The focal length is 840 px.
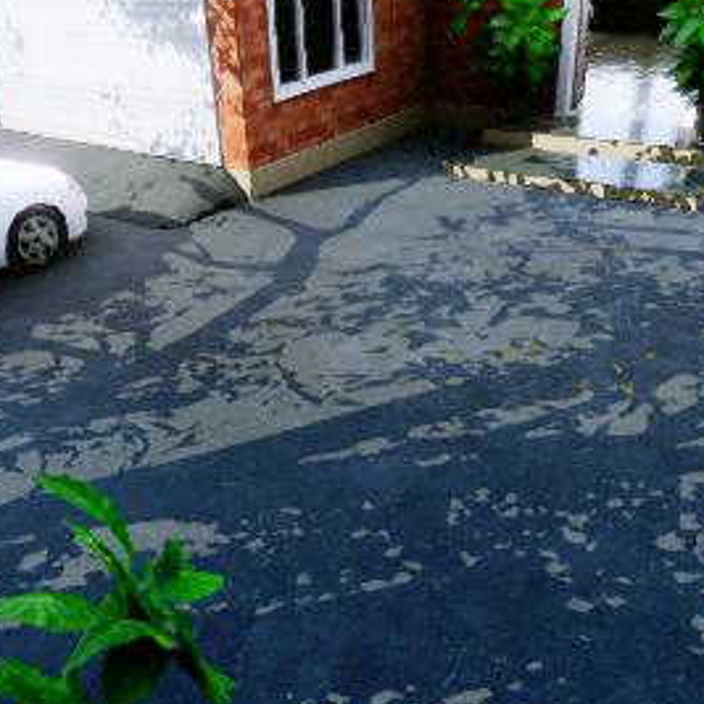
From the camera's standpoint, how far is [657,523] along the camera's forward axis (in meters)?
4.77

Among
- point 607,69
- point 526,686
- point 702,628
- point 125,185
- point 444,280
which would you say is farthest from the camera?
point 607,69

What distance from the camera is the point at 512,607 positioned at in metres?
4.22

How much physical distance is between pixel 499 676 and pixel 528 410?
2310 mm

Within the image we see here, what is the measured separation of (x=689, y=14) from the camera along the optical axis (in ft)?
29.4

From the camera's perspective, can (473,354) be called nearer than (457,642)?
No

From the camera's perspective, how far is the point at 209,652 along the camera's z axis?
3.98 m

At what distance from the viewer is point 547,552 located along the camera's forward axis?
15.0 ft

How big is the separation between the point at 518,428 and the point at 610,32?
1387 cm

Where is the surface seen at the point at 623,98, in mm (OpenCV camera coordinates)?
(3682, -3464, 12199)

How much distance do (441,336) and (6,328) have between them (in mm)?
3799

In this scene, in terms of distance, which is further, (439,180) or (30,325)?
(439,180)

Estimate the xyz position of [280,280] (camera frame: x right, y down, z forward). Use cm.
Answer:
(-70, -65, 796)

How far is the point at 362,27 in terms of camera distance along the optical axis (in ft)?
36.4

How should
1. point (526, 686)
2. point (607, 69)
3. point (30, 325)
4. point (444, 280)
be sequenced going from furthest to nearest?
1. point (607, 69)
2. point (444, 280)
3. point (30, 325)
4. point (526, 686)

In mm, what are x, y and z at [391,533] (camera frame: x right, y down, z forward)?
(202, 1029, 4726)

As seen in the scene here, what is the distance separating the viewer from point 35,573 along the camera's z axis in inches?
176

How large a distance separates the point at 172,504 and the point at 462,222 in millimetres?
5223

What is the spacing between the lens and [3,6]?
11721 millimetres

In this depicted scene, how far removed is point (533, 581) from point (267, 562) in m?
1.39

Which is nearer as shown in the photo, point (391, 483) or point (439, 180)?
point (391, 483)

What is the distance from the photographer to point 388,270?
26.5 ft

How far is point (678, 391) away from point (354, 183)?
5591mm
